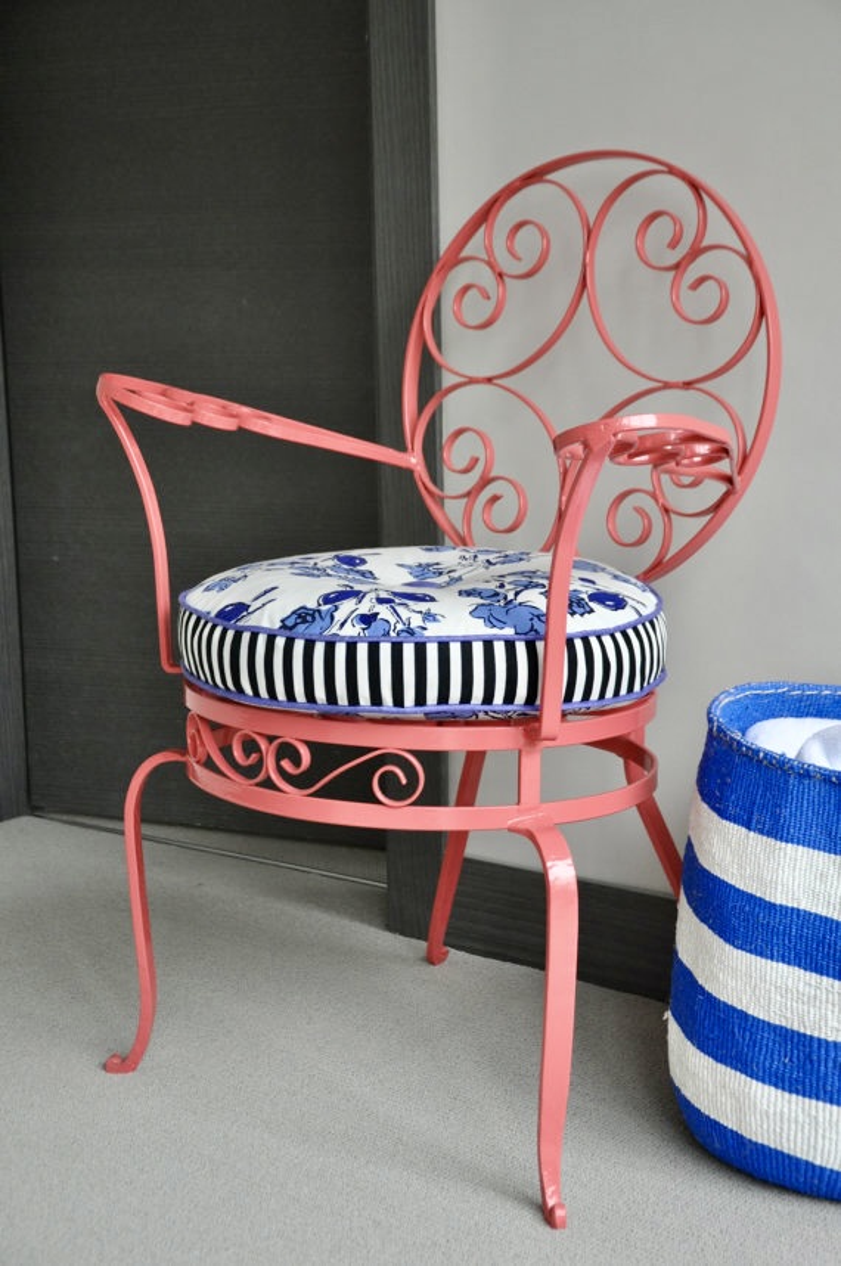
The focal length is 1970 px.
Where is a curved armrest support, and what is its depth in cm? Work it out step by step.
Pixel: (577, 484)
Edge pixels: (542, 735), (669, 413)
Apparent size = √((669 - 542)² + (735 - 413)²) = 346 px
True size ≈ 28.8 cm
Depth = focal length × true size / apparent size = 1970 × 28.8 / 346 = 164.0 cm
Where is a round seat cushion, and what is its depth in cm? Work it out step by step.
Pixel: (418, 630)
Edge pixels: (179, 630), (661, 635)
Apparent size = √((661 - 179)² + (635 - 630)²) = 482 px
True size ≈ 41.1 cm
Depth = focal length × true size / apparent size = 1970 × 41.1 / 482 = 168.0 cm
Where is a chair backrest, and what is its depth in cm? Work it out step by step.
Pixel: (589, 351)
Edge pixels: (462, 543), (701, 183)
Apparent size = √((701 - 462)² + (543 - 183)²) = 432 px
True size ≈ 45.7 cm
Depth = focal length × true size / apparent size = 1970 × 45.7 / 432 = 208.4 cm
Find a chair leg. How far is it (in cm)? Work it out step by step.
Pixel: (556, 1007)
Edge pixels: (554, 824), (556, 1228)
Apparent size = √((556 - 554)² + (1228 - 824)²) = 404 px
True size ≈ 34.3 cm
Depth = focal length × true size / apparent size = 1970 × 34.3 / 404 = 167.3 cm
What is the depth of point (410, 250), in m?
2.166
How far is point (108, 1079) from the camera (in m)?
1.911
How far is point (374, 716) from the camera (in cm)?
166.0
